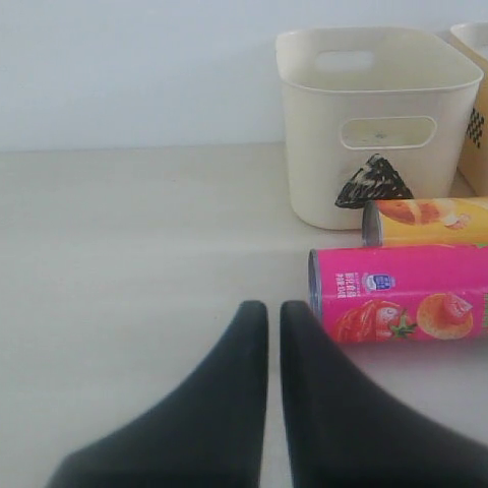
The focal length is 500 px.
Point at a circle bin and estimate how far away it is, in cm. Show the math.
Location: (377, 99)
Edges: (286, 133), (469, 115)
Apparent span = sqrt((469 - 286)**2 + (133 - 115)**2) = 184 px
Actual span ~ 16.1 cm
Distance = focal length * actual span / apparent span = 500 * 16.1 / 184 = 43.8 cm
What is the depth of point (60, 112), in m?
0.677
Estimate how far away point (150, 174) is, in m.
0.629
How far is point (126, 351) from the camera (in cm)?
37.4
